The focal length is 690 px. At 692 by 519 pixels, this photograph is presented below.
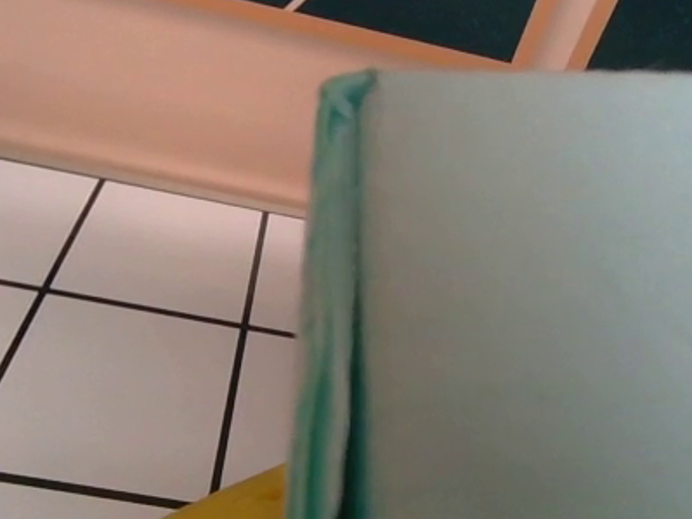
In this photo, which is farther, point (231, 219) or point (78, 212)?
point (231, 219)

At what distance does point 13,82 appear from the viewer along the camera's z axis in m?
0.410

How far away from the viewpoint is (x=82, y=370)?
0.998 feet

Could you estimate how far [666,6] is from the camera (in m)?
0.374

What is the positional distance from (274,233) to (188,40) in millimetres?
122

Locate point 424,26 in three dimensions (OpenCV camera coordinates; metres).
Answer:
(0.044, -0.131, 0.385)

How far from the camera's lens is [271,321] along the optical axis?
1.156 ft

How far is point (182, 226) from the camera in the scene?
394 mm

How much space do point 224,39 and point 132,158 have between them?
0.099m

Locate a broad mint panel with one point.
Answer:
[618,379]

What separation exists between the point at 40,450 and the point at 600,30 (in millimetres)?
353

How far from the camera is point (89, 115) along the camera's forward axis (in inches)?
16.65

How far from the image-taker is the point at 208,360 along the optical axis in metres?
0.325

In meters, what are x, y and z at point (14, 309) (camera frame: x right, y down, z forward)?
(-0.156, 0.024, 0.320)

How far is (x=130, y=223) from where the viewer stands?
386mm

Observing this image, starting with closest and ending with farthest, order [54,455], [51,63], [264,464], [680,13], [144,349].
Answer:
[54,455]
[264,464]
[144,349]
[680,13]
[51,63]

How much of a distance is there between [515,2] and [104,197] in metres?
0.258

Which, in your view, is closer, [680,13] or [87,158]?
[680,13]
